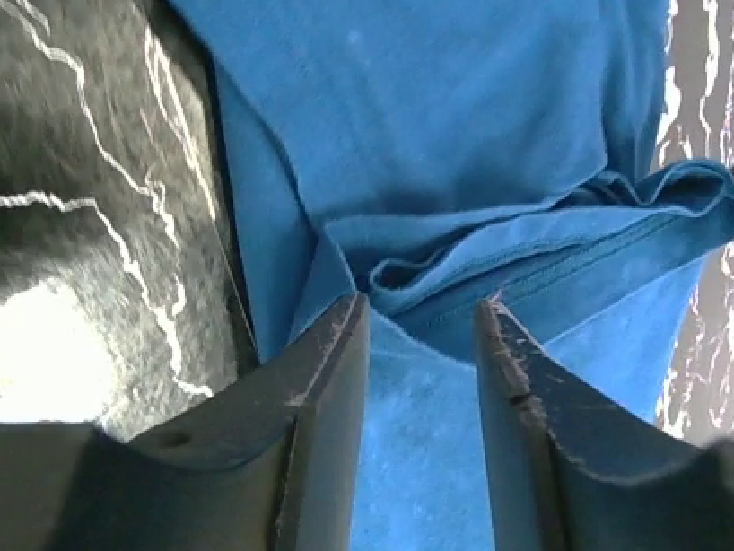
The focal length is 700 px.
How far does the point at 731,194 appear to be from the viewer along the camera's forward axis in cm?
26.7

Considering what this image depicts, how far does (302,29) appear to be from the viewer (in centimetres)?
17.3

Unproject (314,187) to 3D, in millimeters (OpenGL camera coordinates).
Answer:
(-14, 24, -192)

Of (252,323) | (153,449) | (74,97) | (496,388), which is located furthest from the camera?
(252,323)

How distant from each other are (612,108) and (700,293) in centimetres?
22.7

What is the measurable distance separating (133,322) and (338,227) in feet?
0.188

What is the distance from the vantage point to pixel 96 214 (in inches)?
6.43

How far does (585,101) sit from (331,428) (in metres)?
0.194

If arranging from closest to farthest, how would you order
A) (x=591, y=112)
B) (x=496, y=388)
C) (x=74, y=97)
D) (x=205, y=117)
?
(x=496, y=388)
(x=74, y=97)
(x=205, y=117)
(x=591, y=112)

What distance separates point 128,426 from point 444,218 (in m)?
0.102

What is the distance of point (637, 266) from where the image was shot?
266mm

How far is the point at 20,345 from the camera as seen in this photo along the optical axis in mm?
162

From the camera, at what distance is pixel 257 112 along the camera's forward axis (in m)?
0.173

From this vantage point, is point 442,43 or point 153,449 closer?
point 153,449

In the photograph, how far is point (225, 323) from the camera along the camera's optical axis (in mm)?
196

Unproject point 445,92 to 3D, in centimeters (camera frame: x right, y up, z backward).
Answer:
(2.4, 5.6, -21.1)

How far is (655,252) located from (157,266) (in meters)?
0.190

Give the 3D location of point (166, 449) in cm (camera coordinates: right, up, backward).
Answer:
(-1.1, -1.0, -4.1)

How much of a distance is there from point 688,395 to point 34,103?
458 mm

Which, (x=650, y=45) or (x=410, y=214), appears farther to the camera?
(x=650, y=45)

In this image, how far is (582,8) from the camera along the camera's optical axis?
243 millimetres

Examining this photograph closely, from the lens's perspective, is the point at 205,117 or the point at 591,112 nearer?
the point at 205,117

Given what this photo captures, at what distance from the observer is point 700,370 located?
48.3cm
